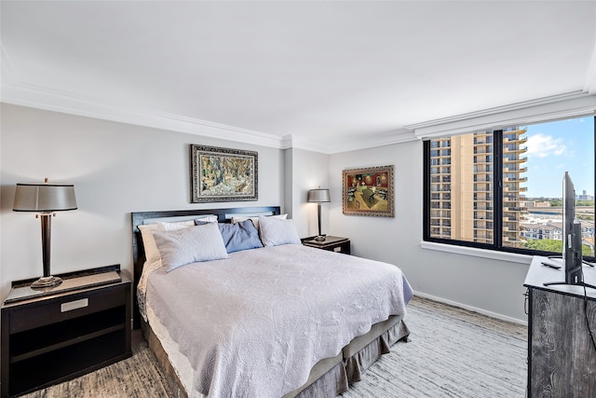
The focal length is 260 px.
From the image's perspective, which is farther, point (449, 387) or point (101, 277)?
point (101, 277)

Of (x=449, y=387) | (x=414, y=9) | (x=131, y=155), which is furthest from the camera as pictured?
(x=131, y=155)

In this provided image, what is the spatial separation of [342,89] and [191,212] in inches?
91.1

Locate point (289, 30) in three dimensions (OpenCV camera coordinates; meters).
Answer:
(-0.05, -1.00, 1.55)

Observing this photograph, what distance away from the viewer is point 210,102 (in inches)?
107

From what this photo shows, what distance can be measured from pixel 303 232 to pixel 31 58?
147 inches

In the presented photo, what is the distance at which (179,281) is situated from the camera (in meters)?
2.12

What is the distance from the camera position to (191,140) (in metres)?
3.39

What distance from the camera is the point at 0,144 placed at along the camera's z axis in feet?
7.32

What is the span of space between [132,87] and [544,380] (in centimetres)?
374

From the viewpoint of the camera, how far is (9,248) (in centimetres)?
227

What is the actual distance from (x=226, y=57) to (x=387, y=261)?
3.59 m

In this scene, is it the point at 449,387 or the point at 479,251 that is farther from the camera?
the point at 479,251

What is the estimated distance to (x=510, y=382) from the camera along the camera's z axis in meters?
2.03

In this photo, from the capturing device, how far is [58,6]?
1345 millimetres

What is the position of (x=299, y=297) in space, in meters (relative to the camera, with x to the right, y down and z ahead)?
(0.01, 0.68, 1.79)

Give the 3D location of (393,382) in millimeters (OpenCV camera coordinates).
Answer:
(746, 1434, 2047)

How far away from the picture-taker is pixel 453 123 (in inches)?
131

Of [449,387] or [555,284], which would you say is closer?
[555,284]

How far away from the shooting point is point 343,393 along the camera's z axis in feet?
6.37

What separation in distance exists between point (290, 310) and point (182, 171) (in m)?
2.42

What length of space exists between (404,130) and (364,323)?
282cm

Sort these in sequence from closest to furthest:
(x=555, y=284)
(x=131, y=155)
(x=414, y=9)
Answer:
(x=414, y=9) → (x=555, y=284) → (x=131, y=155)
